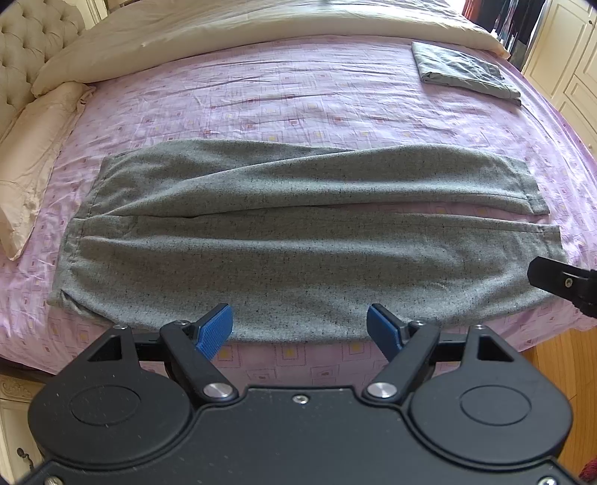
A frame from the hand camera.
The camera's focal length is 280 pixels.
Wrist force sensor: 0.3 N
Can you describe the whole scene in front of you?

I'm looking down at a bed with a pink patterned sheet, a tufted headboard and a pillow on the left, and a cream cover pushed to the far side. A pair of grey trousers or a similar garment is spread across the middle, and a smaller folded grey cloth lies near the far right corner. My black gripper with blue pads is at the bottom, and cream cabinets and a bit of wooden floor show around the bed.

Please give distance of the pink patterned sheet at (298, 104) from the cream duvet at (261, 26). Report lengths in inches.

About 17 inches.

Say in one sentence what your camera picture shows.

It shows my gripper facing a bed with a grey garment laid out on a pink patterned sheet.

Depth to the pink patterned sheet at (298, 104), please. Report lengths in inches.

Maybe 20 inches.

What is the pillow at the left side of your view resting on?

The pillow is resting on the bed, on top of the pink patterned sheet.

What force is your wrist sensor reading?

0.3 N

